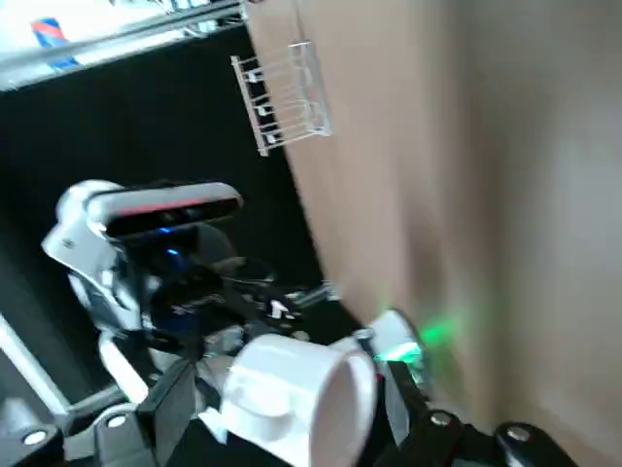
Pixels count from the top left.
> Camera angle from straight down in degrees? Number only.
76
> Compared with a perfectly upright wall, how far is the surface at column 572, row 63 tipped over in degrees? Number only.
90
